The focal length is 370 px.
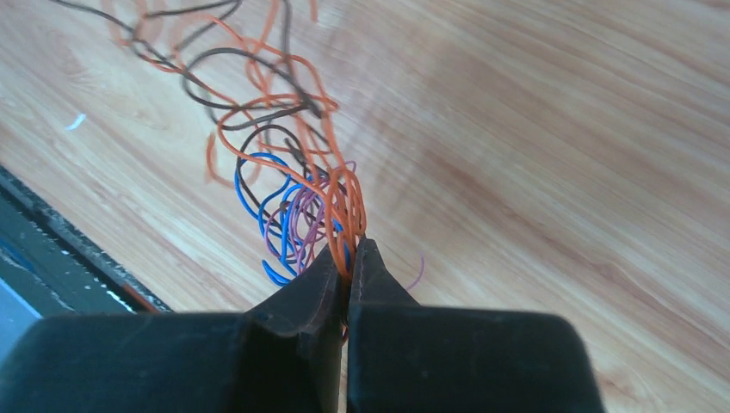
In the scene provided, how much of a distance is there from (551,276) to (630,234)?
4.5 centimetres

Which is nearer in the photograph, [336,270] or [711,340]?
[336,270]

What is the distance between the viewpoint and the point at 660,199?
0.18m

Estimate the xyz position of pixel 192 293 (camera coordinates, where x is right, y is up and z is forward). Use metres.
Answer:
(-0.152, -0.081, 0.332)

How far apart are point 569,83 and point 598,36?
0.074 ft

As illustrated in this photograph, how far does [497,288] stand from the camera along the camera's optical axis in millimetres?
222

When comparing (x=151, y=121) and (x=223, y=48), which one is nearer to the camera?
(x=223, y=48)

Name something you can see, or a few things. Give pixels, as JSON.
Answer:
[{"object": "cables", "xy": [343, 216]}]

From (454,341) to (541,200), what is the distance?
7.48 inches

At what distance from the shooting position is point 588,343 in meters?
0.21

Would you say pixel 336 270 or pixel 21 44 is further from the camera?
pixel 21 44

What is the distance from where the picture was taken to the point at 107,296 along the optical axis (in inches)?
15.05

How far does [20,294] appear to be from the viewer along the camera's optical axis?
44.5 cm

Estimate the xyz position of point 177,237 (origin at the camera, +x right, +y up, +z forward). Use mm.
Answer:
(-159, -28, 318)

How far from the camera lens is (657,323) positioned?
7.63 inches

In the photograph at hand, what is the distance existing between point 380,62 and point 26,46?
0.33 meters

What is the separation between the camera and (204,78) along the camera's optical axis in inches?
10.28

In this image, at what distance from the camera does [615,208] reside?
0.19m
